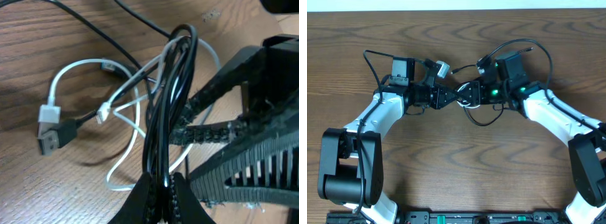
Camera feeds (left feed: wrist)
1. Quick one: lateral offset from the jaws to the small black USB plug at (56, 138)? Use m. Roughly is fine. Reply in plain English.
The side offset from the fingertips to the small black USB plug at (56, 138) works out to 0.08 meters left.
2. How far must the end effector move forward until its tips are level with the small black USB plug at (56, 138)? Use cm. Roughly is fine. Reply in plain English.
Along the gripper's pointing direction, the small black USB plug at (56, 138) lies ahead of the fingertips by 6 centimeters.
